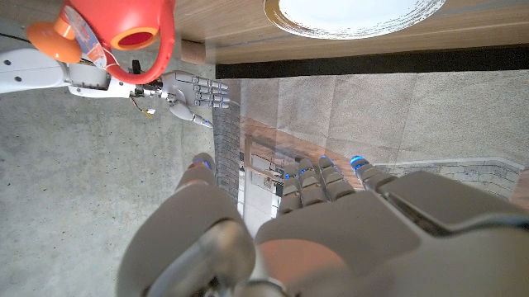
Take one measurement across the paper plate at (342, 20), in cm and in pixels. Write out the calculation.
Real span ≈ 25.3 cm
Opposite edges: (270, 19), (421, 19)
Span in the image = 421 - 270 = 151 px
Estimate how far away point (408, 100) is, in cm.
50.5
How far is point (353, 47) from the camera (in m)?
0.519
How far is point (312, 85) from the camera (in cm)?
66.6
